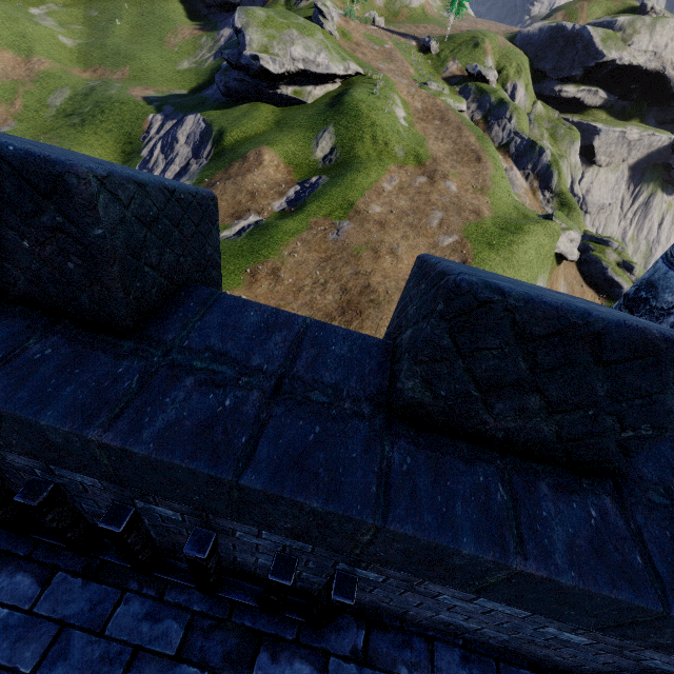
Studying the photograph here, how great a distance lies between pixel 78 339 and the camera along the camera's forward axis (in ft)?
6.50

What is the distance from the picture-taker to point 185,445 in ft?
5.44

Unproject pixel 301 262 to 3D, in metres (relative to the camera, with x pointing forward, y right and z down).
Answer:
(22.72, -2.38, -5.01)

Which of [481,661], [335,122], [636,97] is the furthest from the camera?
[636,97]

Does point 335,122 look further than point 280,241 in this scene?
Yes

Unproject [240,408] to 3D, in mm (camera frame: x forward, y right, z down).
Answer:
(1868, -534, 394)

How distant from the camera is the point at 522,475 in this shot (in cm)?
192

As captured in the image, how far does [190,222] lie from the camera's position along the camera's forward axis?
2.36 meters

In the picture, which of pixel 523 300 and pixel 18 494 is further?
pixel 18 494

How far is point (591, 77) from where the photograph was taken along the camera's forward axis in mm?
50688

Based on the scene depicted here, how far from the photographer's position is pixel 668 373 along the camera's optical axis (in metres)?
1.46

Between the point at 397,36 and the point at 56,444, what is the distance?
6801cm

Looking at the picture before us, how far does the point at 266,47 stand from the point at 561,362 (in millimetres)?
43587

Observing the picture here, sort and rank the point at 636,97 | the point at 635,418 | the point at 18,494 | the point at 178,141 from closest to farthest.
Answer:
the point at 635,418 < the point at 18,494 < the point at 178,141 < the point at 636,97

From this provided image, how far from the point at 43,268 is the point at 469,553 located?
8.60 feet

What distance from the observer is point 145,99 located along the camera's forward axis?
1642 inches

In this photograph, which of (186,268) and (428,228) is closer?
(186,268)

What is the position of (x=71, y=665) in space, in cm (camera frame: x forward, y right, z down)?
(219, -173, 213)

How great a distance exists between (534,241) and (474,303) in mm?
30245

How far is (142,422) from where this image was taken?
1.70 meters

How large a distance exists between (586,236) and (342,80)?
105ft

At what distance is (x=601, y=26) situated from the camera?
51031mm

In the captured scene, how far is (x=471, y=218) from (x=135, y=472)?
29.7 m
